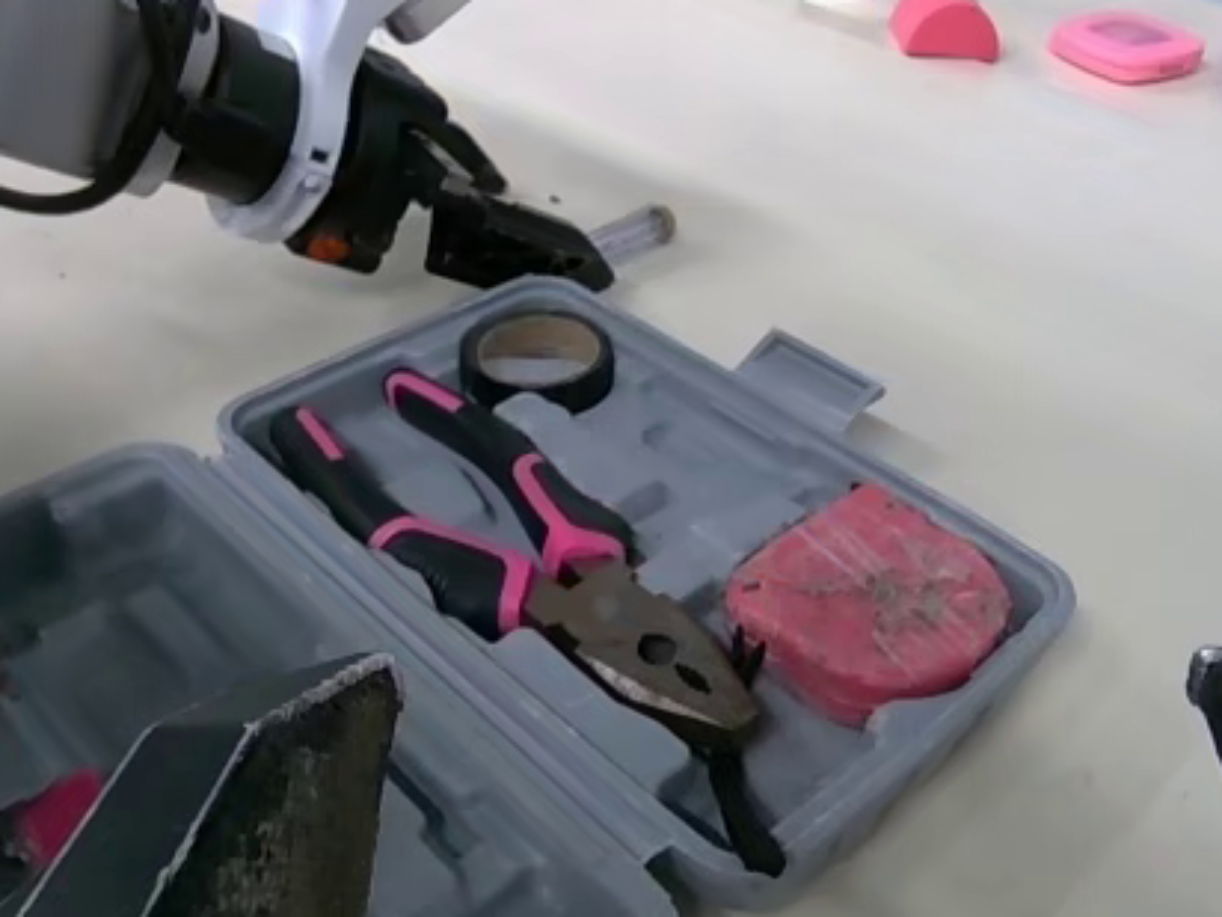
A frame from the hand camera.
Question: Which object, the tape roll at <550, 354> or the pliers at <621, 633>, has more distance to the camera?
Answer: the tape roll

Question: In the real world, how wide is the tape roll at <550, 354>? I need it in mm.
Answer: ~44 mm

